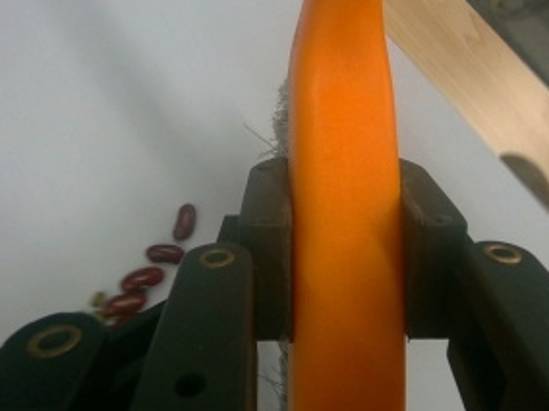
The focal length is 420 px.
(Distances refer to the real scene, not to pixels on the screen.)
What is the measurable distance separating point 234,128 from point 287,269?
12.8 cm

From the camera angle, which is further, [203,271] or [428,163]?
[428,163]

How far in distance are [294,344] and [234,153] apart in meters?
0.122

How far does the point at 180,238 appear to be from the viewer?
0.570ft

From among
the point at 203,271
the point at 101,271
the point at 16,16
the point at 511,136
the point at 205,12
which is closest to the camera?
the point at 203,271

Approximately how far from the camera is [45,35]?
18.6 cm

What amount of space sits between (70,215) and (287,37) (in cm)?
13.5

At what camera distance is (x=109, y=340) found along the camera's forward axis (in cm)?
6.5

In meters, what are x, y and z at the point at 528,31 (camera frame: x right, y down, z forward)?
(0.767, -0.525, 1.201)

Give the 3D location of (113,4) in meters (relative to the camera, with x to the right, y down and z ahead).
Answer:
(-0.075, -0.094, 0.199)

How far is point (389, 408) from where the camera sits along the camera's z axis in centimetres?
7.8

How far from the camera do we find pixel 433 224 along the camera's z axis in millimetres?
73

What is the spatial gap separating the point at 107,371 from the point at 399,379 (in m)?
0.051

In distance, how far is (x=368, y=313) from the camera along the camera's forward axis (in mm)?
78

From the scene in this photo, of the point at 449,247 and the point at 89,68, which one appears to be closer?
the point at 449,247

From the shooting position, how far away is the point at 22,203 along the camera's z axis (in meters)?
0.164

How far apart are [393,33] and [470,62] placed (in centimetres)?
5.9

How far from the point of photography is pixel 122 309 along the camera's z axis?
0.160m

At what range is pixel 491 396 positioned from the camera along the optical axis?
62 millimetres

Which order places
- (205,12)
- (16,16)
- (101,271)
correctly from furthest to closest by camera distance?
(205,12), (16,16), (101,271)

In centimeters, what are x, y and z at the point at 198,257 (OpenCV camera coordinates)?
(-1.3, 0.9, 7.4)

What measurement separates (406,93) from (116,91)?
14.7 centimetres

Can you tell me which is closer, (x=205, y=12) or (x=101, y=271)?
(x=101, y=271)
